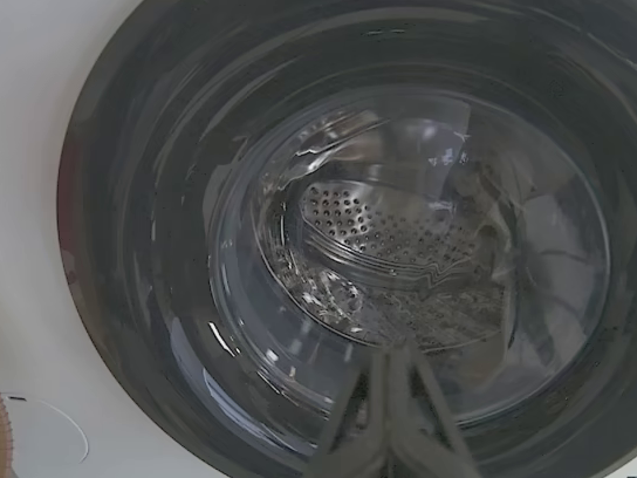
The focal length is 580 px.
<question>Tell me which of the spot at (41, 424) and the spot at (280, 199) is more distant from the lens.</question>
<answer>The spot at (41, 424)</answer>
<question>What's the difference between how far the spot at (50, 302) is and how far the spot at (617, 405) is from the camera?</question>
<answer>8.7 cm</answer>
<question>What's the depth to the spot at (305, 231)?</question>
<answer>44.8 cm</answer>
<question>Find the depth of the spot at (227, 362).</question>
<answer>47.6 cm</answer>
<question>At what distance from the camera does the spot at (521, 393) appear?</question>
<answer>44.8 cm</answer>
